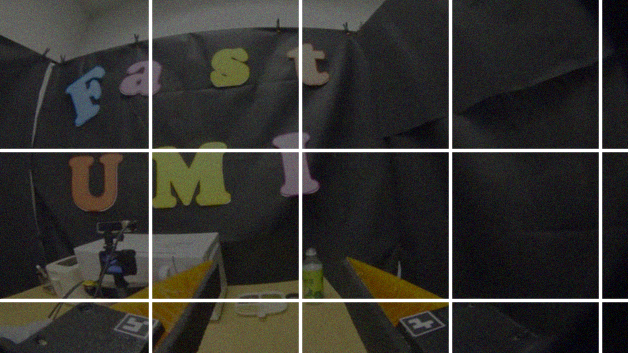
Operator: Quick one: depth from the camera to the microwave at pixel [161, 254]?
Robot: About 52 centimetres
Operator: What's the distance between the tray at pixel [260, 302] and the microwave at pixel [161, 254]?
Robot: About 36 centimetres
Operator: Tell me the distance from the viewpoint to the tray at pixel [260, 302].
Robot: About 68 centimetres
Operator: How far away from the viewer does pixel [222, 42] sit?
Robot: About 99 centimetres
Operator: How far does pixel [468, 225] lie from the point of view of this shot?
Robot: About 67 centimetres
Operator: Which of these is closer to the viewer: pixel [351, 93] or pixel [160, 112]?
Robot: Pixel [160, 112]
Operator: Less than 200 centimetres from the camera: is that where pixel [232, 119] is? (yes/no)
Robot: Yes
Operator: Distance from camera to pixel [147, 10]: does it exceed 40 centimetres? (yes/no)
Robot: Yes
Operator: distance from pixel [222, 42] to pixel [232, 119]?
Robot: About 50 centimetres
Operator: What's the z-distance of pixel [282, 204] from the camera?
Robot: About 98 centimetres
